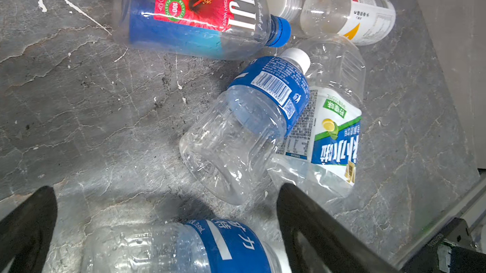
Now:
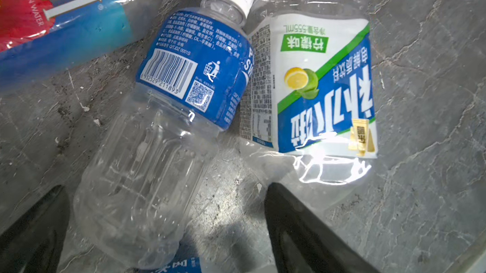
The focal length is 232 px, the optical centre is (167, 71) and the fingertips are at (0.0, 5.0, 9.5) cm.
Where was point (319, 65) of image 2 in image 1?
[340, 123]
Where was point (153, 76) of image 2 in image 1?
[264, 86]
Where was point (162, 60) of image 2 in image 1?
[270, 79]
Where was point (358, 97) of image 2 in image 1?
[352, 150]
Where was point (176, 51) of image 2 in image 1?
[280, 78]
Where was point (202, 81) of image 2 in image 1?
[292, 101]
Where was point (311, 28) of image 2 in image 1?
[340, 102]
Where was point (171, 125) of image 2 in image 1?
[269, 119]
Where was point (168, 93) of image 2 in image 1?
[274, 99]
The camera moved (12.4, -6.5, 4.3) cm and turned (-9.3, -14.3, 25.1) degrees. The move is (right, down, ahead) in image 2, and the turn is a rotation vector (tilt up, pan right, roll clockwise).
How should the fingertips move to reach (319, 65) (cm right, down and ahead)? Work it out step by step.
Match in image 1: (340, 123)
Lens distortion: small
Without the rotation = (340, 123) rotated by (9.3, 14.3, -25.1) degrees = (452, -20)
Disparity in x = 452 - 319 = 133 px
Pixels from centre = 452 - 167 = 285 px
Depth = (focal length * move right - pixels from centre * move ahead) / disparity = (232 * 12.4 - 285 * 4.3) / 133 = (2876.8 - 1225.5) / 133 = 1651.3 / 133 = 12.4 cm
Right of the camera = (x - centre x) * depth / focal length = (319 - 167) * 12.4 / 232 = 8.1 cm
Down from the camera = (y - centre y) * depth / focal length = (65 - 71) * 12.4 / 232 = -0.3 cm
Offset = (right, down, depth) - fingertips = (8.1, -0.3, 12.4) - (0.0, 5.0, 9.5) = (8.1, -5.3, 2.9) cm
Between the fingers? no
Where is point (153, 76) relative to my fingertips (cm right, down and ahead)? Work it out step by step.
Match in image 1: (264, 86)
Lens distortion: small
Without the rotation = (264, 86) rotated by (9.3, 14.3, -25.1) degrees = (330, -16)
Disparity in x = 330 - 153 = 177 px
Pixels from centre = 330 - 167 = 163 px
Depth = (focal length * move right - pixels from centre * move ahead) / disparity = (232 * 12.4 - 163 * 4.3) / 177 = (2876.8 - 700.9) / 177 = 2175.9 / 177 = 12.3 cm
Right of the camera = (x - centre x) * depth / focal length = (153 - 167) * 12.3 / 232 = -0.7 cm
Down from the camera = (y - centre y) * depth / focal length = (76 - 71) * 12.3 / 232 = 0.3 cm
Offset = (right, down, depth) - fingertips = (-0.7, 0.3, 12.3) - (0.0, 5.0, 9.5) = (-0.7, -4.7, 2.8) cm
Between the fingers? no
